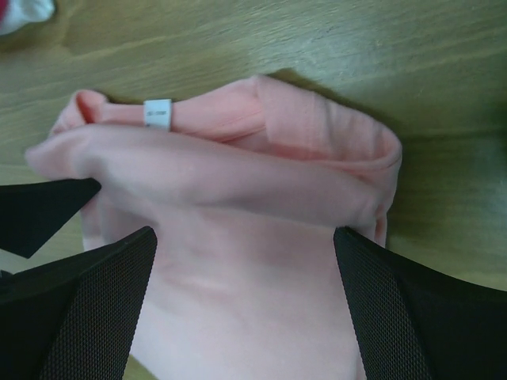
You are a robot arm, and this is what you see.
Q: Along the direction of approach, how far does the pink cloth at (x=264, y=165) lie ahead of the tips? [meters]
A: 0.018
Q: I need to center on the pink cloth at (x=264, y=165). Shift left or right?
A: right
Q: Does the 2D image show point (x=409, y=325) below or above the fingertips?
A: below
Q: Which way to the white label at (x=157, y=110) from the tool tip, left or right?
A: left
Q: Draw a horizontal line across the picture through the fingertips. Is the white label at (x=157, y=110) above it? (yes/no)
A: yes
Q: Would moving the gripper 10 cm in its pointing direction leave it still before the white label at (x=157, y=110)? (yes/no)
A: no
